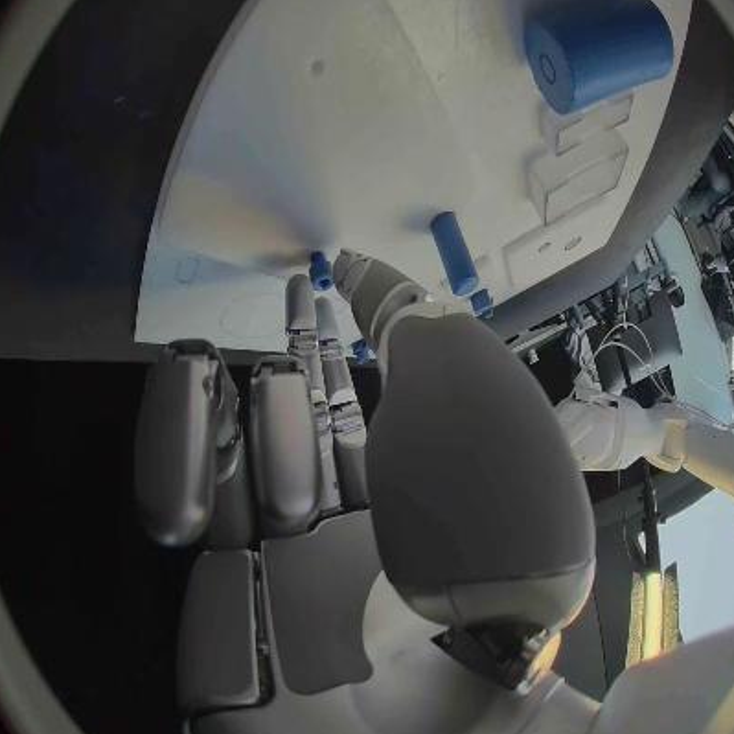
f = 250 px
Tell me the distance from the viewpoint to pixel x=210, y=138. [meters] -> 0.063 m from the camera.
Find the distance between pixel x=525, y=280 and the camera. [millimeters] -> 268 mm.
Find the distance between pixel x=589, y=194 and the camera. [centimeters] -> Looks like 11.3 cm.
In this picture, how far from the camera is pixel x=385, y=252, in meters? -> 0.153 m.
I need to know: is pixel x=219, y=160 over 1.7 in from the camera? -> yes
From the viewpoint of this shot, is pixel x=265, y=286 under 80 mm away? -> no
